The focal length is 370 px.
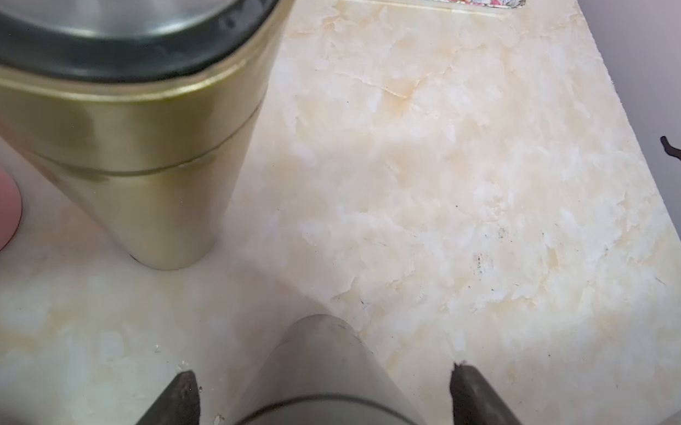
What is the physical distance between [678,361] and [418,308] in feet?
1.032

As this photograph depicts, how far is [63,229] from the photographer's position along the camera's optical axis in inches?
8.66

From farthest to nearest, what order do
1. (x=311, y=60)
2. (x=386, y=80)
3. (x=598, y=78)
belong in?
(x=598, y=78) > (x=386, y=80) > (x=311, y=60)

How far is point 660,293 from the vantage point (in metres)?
0.428

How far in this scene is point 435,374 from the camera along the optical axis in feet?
0.990

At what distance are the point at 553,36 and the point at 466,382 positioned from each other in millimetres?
506

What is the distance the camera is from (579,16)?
498 millimetres

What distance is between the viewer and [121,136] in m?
0.057

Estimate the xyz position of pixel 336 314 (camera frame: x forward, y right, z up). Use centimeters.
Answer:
(28.1, -0.4, -7.1)

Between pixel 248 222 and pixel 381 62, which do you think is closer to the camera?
pixel 248 222

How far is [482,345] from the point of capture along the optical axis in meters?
0.326

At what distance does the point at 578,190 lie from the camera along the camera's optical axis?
41.5 centimetres

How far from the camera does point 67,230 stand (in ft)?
0.725

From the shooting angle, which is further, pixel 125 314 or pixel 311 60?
pixel 311 60

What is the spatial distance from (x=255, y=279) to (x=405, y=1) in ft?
0.987

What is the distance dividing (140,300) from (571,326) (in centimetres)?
37.4

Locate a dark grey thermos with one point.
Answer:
(321, 374)

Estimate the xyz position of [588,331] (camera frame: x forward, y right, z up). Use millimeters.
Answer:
(375, 235, -105)
